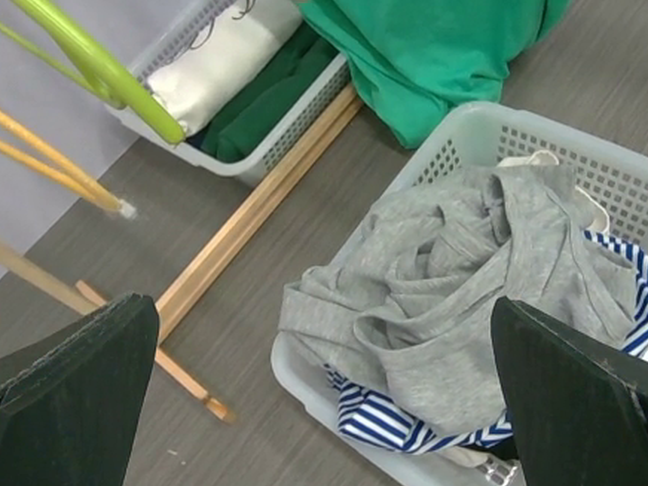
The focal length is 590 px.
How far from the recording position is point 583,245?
15.92 inches

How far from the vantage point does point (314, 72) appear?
27.82 inches

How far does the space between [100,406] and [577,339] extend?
0.092 metres

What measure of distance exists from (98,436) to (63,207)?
0.762 m

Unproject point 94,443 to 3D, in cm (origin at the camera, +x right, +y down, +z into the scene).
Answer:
(-4.3, 3.8, 11.1)

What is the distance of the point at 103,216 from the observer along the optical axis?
78.5cm

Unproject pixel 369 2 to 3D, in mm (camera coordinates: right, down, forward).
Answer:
(50, -265, 635)

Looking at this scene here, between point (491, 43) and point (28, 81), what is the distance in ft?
1.764

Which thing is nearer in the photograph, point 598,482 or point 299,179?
point 598,482

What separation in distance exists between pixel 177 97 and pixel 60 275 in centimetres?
27.8

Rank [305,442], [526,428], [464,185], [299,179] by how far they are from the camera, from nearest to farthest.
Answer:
1. [526,428]
2. [464,185]
3. [305,442]
4. [299,179]

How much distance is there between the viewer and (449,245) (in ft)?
1.325

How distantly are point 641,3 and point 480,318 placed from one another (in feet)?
1.911

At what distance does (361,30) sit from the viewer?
2.096 feet

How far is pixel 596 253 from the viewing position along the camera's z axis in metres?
0.438

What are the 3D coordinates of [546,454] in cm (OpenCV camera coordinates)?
(4.3, 4.1, 11.2)

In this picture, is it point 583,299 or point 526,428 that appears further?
point 583,299

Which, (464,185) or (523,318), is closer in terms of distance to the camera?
(523,318)

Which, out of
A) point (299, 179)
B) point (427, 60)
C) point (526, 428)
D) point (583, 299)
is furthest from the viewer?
point (299, 179)

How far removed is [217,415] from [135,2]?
0.517 m

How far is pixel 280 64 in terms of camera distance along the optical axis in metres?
0.741

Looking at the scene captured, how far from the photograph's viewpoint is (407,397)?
1.295ft

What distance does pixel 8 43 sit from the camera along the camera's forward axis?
0.647 m
